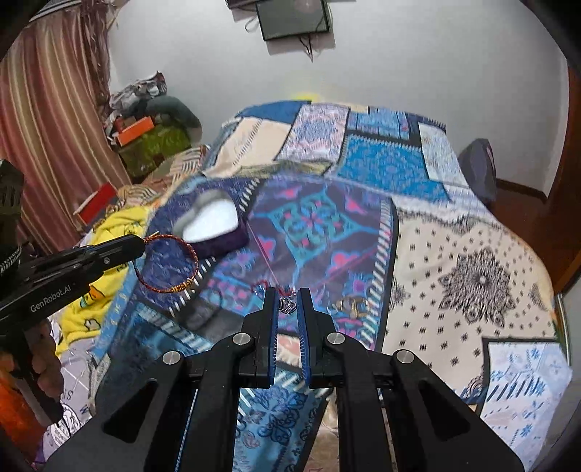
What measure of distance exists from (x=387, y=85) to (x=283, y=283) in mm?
1386

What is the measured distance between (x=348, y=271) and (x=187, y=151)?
1115mm

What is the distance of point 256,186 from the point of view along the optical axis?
1.123ft

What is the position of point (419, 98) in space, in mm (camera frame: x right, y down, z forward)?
(836, -864, 977)

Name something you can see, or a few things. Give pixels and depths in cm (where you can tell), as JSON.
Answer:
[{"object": "small silver pendant", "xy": [288, 306], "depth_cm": 22.5}, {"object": "thin red cord", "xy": [267, 261]}, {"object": "gold ring", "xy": [354, 305]}, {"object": "patchwork bedspread", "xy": [453, 261], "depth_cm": 20.3}]

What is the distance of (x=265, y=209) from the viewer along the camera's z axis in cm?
30.8

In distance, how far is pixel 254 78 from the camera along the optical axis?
3.971 feet

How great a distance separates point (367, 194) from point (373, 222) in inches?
2.99

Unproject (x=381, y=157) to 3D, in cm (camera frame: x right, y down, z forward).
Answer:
(25.5, -21.6, 51.5)

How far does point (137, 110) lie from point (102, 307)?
1467 mm

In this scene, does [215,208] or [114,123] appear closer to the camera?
[215,208]

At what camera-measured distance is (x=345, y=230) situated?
0.844ft

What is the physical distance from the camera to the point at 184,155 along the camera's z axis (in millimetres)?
1052

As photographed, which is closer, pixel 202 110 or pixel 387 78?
pixel 387 78

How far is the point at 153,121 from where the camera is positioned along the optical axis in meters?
1.237

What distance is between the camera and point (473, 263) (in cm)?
17.6

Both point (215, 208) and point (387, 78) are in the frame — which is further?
point (387, 78)

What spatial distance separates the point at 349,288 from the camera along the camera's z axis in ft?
0.748
